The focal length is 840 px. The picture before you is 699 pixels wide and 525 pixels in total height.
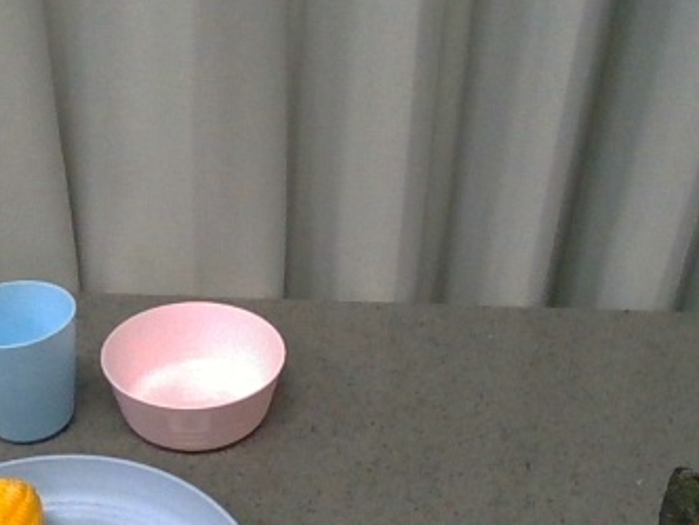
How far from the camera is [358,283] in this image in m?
0.71

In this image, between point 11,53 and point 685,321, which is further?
point 685,321

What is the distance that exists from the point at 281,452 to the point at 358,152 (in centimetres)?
24.6

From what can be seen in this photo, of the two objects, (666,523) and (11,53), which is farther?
(11,53)

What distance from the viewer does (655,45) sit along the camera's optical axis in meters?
0.64

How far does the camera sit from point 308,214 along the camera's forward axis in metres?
0.69

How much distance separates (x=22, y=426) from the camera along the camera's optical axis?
0.50 meters

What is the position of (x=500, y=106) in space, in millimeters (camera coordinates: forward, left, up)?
(662, -111, 117)

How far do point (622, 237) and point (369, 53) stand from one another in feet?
0.84

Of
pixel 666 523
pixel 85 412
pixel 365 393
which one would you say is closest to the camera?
pixel 666 523

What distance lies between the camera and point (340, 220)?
68.6cm

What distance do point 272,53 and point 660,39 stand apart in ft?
0.91

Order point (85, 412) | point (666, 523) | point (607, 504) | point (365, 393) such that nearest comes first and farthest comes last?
point (666, 523)
point (607, 504)
point (85, 412)
point (365, 393)

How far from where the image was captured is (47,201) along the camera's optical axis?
64.0 cm

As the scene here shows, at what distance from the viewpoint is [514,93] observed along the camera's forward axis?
2.138 ft

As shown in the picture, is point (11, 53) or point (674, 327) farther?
point (674, 327)

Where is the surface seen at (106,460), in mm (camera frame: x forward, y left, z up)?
(459, 138, -113)

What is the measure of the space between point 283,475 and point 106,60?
0.33 meters

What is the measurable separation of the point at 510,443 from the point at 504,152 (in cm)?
23.6

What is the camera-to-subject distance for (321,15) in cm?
61.8

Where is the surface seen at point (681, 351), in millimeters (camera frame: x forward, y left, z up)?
(664, -245, -67)

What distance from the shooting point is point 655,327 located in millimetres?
693

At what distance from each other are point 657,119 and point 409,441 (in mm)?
312
